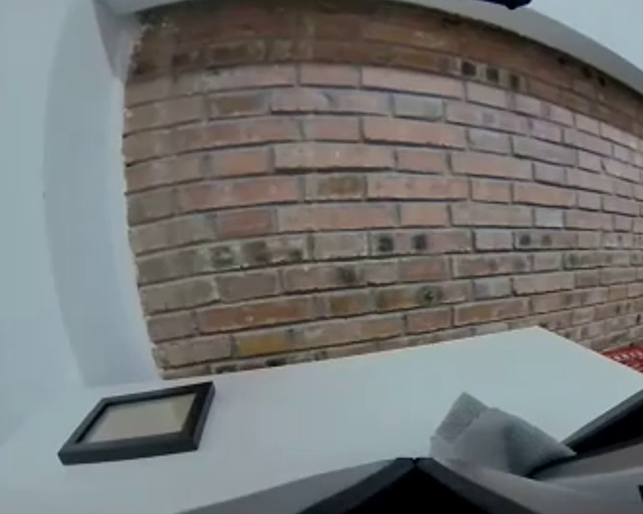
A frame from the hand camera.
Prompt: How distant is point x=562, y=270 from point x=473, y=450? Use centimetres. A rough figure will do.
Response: 79 centimetres.

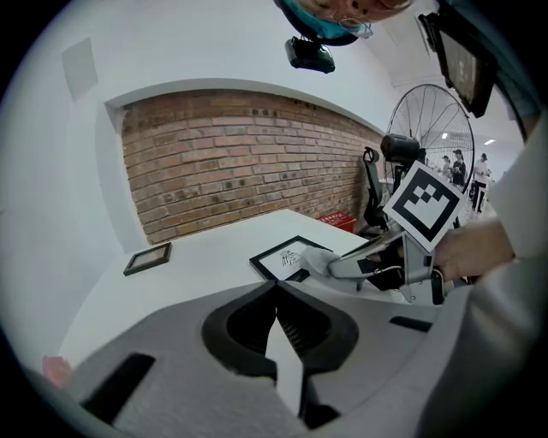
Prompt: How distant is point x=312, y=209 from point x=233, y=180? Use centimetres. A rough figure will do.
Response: 65 centimetres.

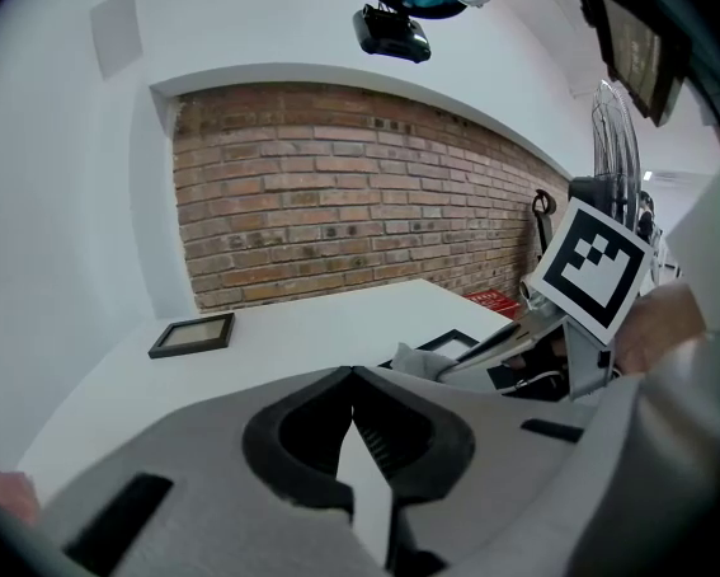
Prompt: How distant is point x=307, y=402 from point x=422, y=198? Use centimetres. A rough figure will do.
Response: 84 centimetres.

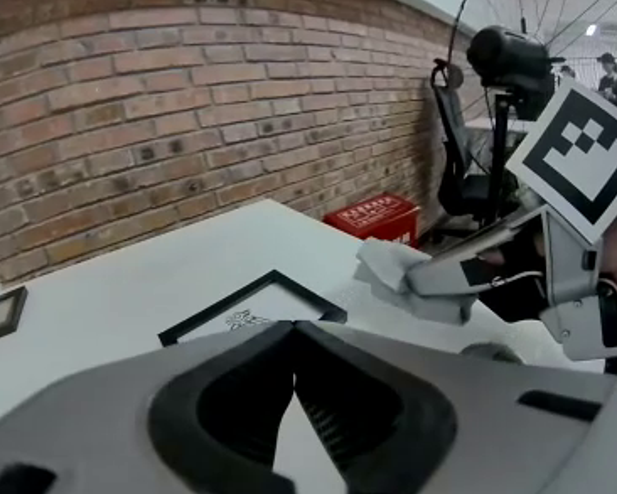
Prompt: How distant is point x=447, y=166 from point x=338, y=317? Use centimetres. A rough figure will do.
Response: 140 centimetres.

